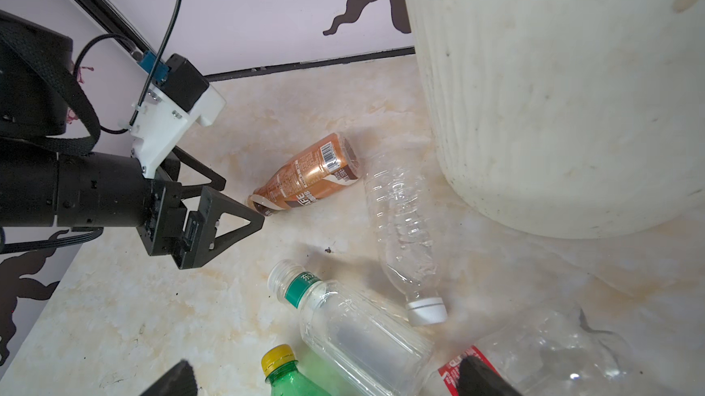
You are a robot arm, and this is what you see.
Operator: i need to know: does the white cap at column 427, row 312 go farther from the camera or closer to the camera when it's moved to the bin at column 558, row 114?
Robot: closer
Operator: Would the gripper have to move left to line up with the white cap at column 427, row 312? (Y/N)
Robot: N
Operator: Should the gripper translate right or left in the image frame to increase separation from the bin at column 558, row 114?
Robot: left
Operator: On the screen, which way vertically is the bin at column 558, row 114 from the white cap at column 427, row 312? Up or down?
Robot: up
